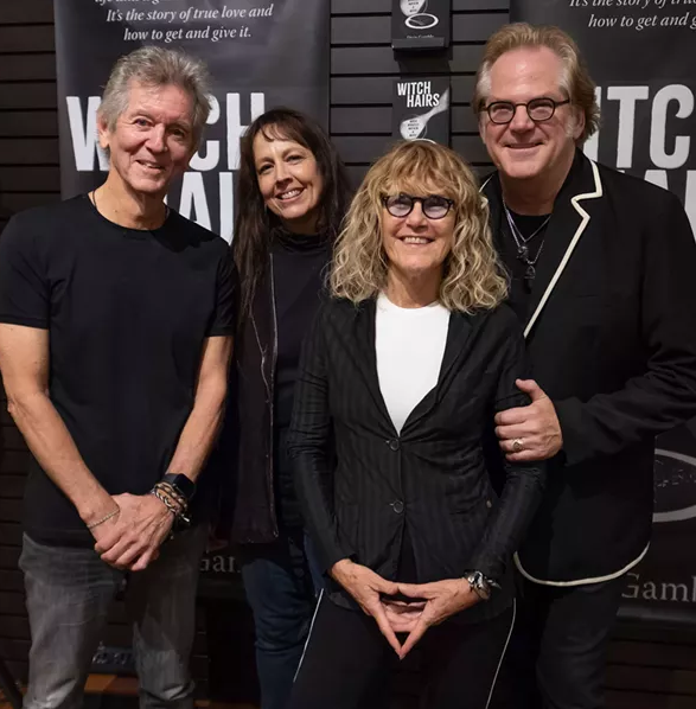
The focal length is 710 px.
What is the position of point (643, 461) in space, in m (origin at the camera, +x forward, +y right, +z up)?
(1.65, 0.69, -0.25)

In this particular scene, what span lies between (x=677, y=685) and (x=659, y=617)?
340 millimetres

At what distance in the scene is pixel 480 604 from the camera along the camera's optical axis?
142 cm

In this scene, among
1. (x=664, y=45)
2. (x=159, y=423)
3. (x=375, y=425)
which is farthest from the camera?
(x=664, y=45)

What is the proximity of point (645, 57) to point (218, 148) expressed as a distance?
55.4 inches

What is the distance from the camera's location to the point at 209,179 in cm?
246

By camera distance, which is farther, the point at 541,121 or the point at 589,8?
the point at 589,8

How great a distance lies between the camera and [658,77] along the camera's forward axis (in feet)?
7.12

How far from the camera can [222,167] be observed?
244 cm

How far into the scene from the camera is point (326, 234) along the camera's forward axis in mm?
1852

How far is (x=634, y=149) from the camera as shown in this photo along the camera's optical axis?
7.29ft

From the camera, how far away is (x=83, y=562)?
1.66 meters

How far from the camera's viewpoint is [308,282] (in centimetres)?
182

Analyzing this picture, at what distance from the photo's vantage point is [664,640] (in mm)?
2494

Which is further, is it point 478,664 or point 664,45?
point 664,45

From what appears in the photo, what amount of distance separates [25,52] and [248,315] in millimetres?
1502

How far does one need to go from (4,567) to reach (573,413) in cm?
240

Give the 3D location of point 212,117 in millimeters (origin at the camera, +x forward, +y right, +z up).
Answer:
(2410, -462, 810)

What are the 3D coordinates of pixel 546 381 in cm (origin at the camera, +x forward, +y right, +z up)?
(157, 44, -6)

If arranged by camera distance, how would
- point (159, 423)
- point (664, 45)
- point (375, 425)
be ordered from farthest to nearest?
point (664, 45) > point (159, 423) > point (375, 425)

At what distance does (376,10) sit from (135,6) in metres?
0.81

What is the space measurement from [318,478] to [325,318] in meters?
0.34

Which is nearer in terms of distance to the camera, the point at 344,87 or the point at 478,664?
the point at 478,664
